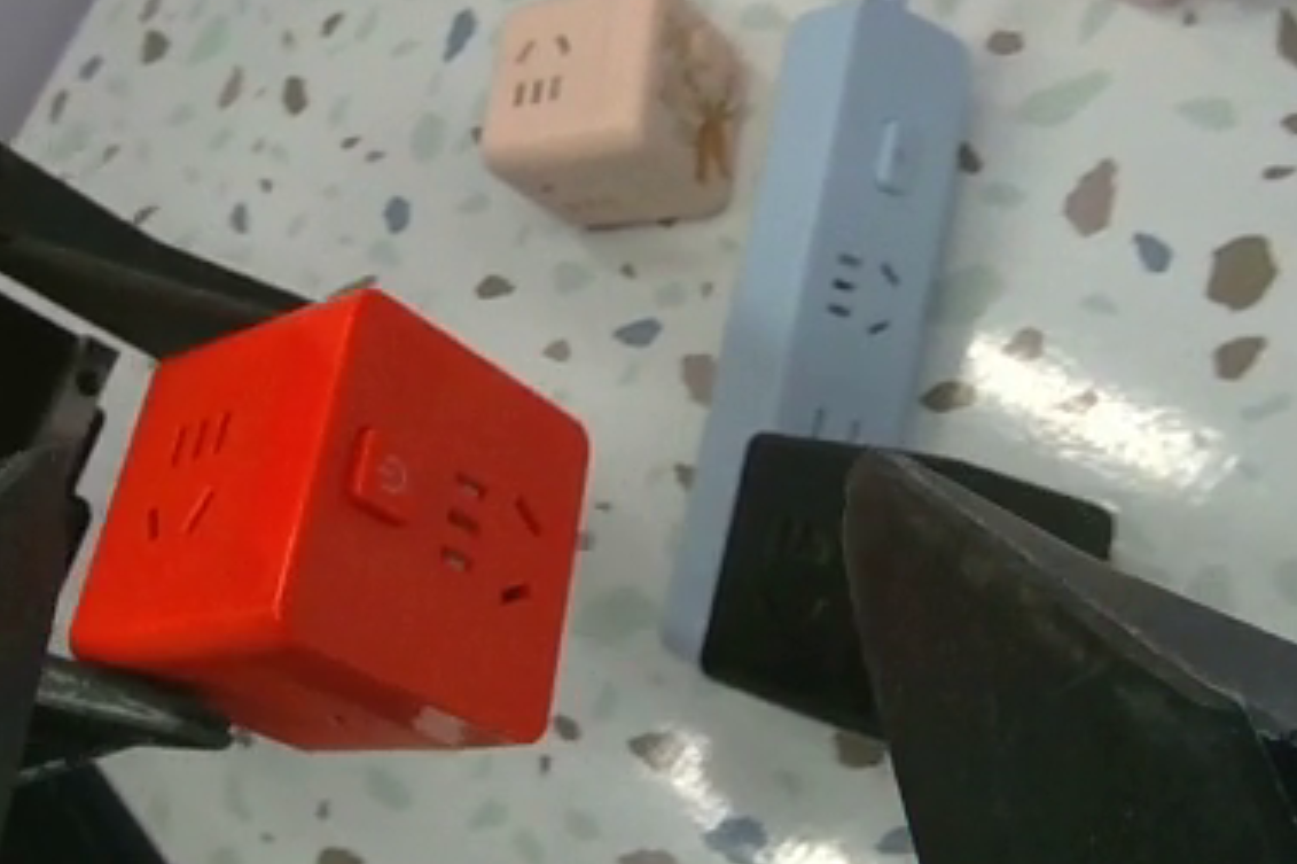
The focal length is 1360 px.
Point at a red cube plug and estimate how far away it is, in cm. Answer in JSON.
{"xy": [342, 528], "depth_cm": 19.9}
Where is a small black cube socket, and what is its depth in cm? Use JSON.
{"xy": [786, 628], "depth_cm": 29.1}
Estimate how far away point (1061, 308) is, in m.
0.341
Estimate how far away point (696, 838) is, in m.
0.354
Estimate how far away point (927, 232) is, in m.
0.346
